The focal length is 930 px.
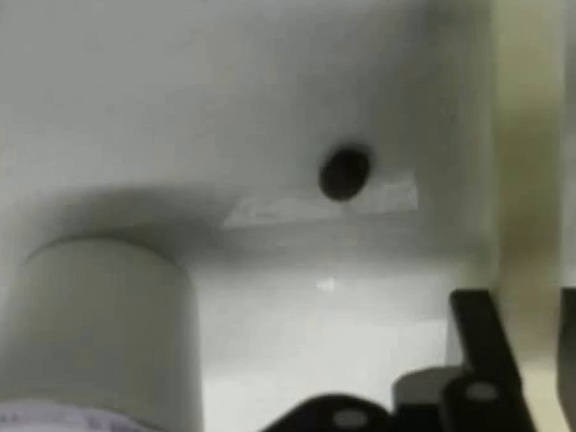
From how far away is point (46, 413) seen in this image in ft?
0.434

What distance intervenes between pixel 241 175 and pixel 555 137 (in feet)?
0.178

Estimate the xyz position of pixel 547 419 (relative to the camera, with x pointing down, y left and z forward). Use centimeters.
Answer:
(3.8, -4.8, 16.7)

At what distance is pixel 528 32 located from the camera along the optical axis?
0.140 meters

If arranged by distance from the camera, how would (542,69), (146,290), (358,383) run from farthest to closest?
(358,383) → (146,290) → (542,69)

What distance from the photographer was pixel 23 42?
148 millimetres

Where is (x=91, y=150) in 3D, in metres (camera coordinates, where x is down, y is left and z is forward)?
(-0.011, 0.033, 0.161)

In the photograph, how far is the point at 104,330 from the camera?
0.149 metres

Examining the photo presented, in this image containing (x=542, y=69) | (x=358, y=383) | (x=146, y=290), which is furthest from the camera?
(x=358, y=383)

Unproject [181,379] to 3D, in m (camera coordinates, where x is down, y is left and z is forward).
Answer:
(0.027, 0.017, 0.152)

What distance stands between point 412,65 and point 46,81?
5.9 centimetres

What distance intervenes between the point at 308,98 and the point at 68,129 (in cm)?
4.0

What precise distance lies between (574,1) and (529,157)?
2.6cm

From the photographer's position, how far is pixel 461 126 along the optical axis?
0.157m

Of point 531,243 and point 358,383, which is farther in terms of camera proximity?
point 358,383

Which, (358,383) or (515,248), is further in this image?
(358,383)

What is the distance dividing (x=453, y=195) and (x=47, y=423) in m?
0.080

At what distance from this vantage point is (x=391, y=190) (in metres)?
0.167

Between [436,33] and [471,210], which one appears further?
[471,210]

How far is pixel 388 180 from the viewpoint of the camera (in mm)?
165

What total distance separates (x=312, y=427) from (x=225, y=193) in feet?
0.198

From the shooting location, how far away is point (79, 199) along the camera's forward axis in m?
0.168

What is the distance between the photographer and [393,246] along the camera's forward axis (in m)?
0.176
